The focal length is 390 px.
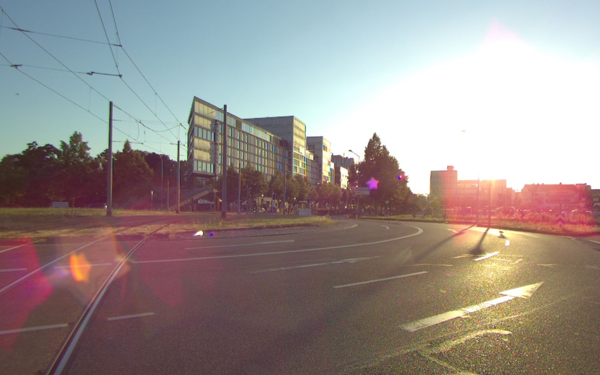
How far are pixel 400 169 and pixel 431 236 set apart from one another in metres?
57.0

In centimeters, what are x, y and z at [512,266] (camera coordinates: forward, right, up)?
(964, 530, -189)

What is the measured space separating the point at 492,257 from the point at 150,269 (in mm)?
9356

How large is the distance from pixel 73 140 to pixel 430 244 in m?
69.3

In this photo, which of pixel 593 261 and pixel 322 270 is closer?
pixel 322 270

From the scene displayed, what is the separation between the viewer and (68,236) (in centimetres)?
1302

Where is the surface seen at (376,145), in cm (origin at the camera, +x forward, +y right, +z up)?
(7333, 1433, 761)

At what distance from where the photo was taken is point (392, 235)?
1762 centimetres

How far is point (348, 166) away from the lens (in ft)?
248

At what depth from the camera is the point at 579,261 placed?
36.0 ft

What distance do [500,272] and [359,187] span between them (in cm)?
5440

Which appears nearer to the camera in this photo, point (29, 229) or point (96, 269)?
point (96, 269)

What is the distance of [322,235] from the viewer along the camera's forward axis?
1667 cm

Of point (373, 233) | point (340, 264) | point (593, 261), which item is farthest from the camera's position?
point (373, 233)

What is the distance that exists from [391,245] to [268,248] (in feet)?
14.9

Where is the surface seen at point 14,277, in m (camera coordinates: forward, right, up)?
(7.13, -5.24, -1.58)

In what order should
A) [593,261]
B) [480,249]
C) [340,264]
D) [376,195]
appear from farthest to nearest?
1. [376,195]
2. [480,249]
3. [593,261]
4. [340,264]

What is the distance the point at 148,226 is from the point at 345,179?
201ft

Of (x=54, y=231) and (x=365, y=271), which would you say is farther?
(x=54, y=231)

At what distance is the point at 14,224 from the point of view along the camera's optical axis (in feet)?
55.9

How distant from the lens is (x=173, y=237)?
13676mm

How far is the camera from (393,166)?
7166 centimetres

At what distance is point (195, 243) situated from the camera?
41.5 ft
